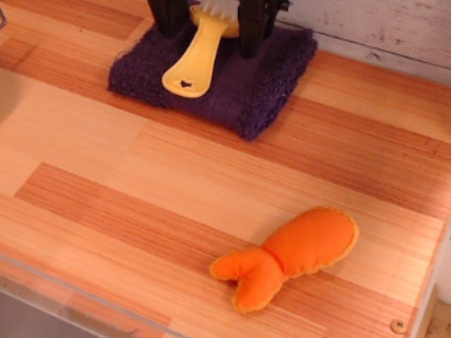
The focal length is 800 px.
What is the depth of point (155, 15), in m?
0.501
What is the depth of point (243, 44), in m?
0.481
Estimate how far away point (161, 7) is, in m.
0.494
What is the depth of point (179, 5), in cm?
51.0
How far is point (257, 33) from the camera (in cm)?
46.9
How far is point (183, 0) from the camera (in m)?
0.513
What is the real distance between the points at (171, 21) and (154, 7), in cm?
1.6
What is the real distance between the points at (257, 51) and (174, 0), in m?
0.063
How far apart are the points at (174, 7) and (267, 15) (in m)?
0.067
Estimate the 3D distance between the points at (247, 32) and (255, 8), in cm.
2.0
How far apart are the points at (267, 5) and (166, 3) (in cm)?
6.7
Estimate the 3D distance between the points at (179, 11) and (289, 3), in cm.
8.1
